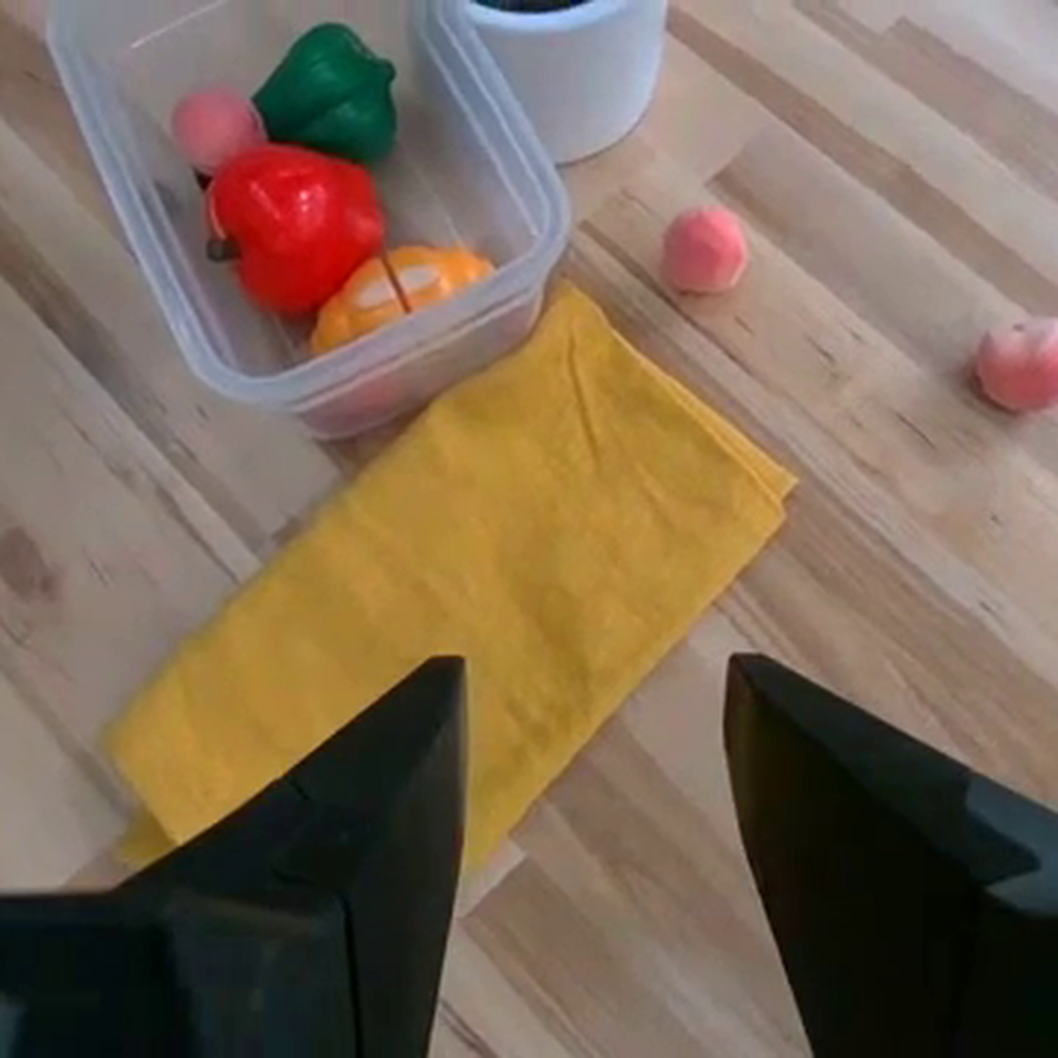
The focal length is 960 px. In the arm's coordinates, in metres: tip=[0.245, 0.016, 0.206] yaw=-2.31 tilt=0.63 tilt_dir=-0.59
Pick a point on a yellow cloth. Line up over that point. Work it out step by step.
Yellow cloth: at (553, 518)
Spot straight below the gripper: (622, 755)
Gap right in the image ~ -0.021 m
Gap up in the image ~ 0.081 m
Image right, in the arm's axes = (cos(yaw), sin(yaw)) = (cos(-2.31), sin(-2.31)) = (-0.674, -0.739)
Image up, in the arm's axes = (-sin(yaw), cos(yaw)) = (0.739, -0.674)
Move = gap right * image right + gap up * image up = -0.021 * (-0.674, -0.739) + 0.081 * (0.739, -0.674) = (0.074, -0.039) m
Goal = tip + move = (0.245, 0.016) + (0.074, -0.039) = (0.319, -0.023) m
Length of the move = sqrt(0.074**2 + (-0.039)**2) = 0.084 m
Lined up before moving (within 0.02 m)? 0.084 >= 0.02, so no
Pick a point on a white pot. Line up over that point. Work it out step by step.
White pot: at (580, 54)
Spot straight below the gripper: (622, 755)
Gap right in the image ~ -0.007 m
Gap up in the image ~ 0.230 m
Image right, in the arm's axes = (cos(yaw), sin(yaw)) = (cos(-2.31), sin(-2.31)) = (-0.674, -0.739)
Image up, in the arm's axes = (-sin(yaw), cos(yaw)) = (0.739, -0.674)
Move = gap right * image right + gap up * image up = -0.007 * (-0.674, -0.739) + 0.230 * (0.739, -0.674) = (0.175, -0.150) m
Goal = tip + move = (0.245, 0.016) + (0.175, -0.150) = (0.420, -0.134) m
Length of the move = sqrt(0.175**2 + (-0.150)**2) = 0.230 m
Lined up before moving (within 0.02 m)? 0.230 >= 0.02, so no
